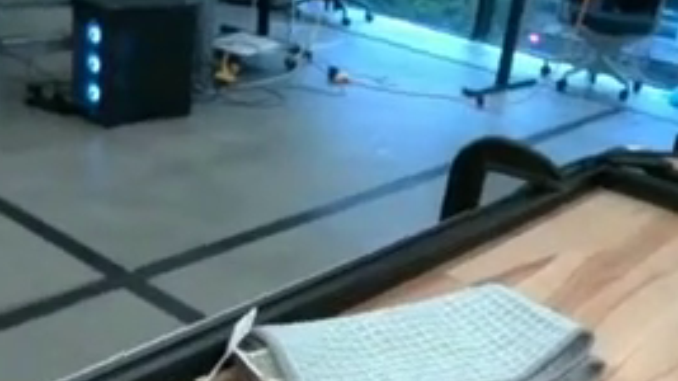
Could you figure out which of the point at [504, 16] and the point at [100, 224] is farther away? The point at [504, 16], I'd say.
How far into the scene is the point at [557, 21], counting from the camera (m)? The camera is 5.0 m from the point at [557, 21].
What's the spatial distance between the point at [420, 280] and the point at [410, 201] (m)? About 2.6 m, straight-line.
What's the z-distance of the point at [107, 95] from the camera (m)? 3.5 m or so.
The point at [410, 201] is how far from the camera (m)? Around 3.2 m.
Depth estimate for the point at [420, 280], please. (Unit: m) The depth is 0.6 m.
how about the point at [44, 100], is it farther than 6 m from the camera
Reply YES or NO. NO.
Distance, the point at [44, 100] to the point at [504, 16] (m)? 2.8 m or so.
